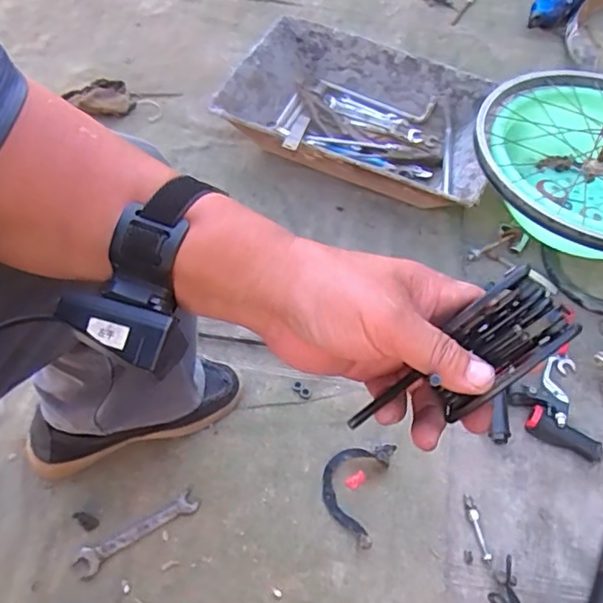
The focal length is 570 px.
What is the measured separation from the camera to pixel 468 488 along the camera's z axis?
756 millimetres

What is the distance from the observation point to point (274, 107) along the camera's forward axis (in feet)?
3.652

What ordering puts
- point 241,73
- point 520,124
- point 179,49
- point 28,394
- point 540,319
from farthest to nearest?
1. point 179,49
2. point 241,73
3. point 520,124
4. point 28,394
5. point 540,319

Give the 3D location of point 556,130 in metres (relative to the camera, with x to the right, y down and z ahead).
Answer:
(0.396, -0.266, 0.850)

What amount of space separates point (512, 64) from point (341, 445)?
93.8 centimetres

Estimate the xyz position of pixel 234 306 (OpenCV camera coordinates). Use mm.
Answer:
(-36, 2, 319)

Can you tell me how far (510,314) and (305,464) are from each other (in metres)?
0.525

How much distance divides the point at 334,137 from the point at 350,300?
0.811 m

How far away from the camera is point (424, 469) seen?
2.517 ft

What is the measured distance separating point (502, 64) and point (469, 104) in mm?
246

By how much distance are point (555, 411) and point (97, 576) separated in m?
0.610

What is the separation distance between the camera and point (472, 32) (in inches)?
48.42

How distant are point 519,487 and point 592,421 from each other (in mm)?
151

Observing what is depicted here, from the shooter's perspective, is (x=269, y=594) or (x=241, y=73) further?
(x=241, y=73)

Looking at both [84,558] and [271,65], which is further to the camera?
[271,65]

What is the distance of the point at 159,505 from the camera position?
29.26 inches

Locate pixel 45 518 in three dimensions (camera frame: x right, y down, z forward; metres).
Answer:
(-0.308, 0.260, 0.730)

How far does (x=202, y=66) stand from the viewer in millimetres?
1197

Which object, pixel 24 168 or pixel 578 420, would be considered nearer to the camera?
pixel 24 168

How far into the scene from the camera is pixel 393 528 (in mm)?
735

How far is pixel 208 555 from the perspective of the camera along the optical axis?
0.719m

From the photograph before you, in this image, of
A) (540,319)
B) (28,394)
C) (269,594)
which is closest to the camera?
(540,319)

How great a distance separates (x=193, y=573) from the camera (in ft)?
2.328
